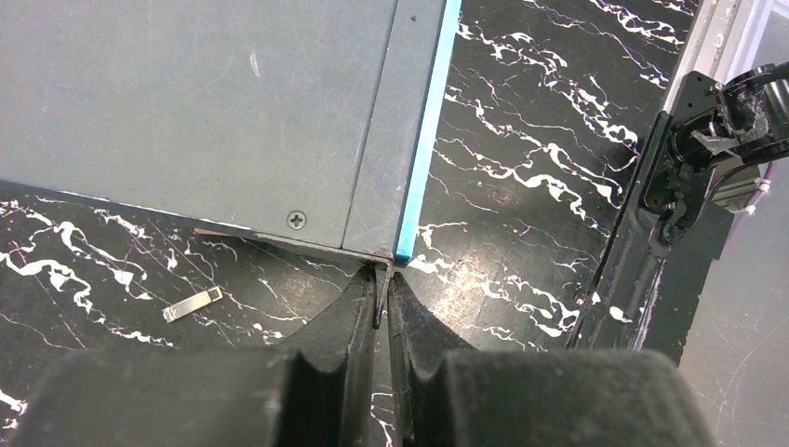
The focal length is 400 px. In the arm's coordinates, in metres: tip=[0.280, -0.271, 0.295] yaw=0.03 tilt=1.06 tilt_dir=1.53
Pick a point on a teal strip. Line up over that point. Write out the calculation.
Teal strip: at (436, 88)
Spot straight below the gripper: (380, 275)
Offset right in the image ≈ 0.013 m
Offset up in the image ≈ 0.055 m
Image right, in the arm's axes = (cos(yaw), sin(yaw)) = (cos(0.03), sin(0.03)) = (1.000, 0.030)
Image up, in the arm's axes = (-sin(yaw), cos(yaw)) = (-0.030, 1.000)
Move = offset right · image right + offset up · image up = 0.013 · (1.000, 0.030) + 0.055 · (-0.030, 1.000) = (0.011, 0.055) m
New position = tip + move = (0.280, -0.271) + (0.011, 0.055) = (0.291, -0.216) m
Length of the move = √(0.011² + 0.055²) = 0.056 m
Lined up before the move (within 0.02 m)? 0.056 ≥ 0.02, so no
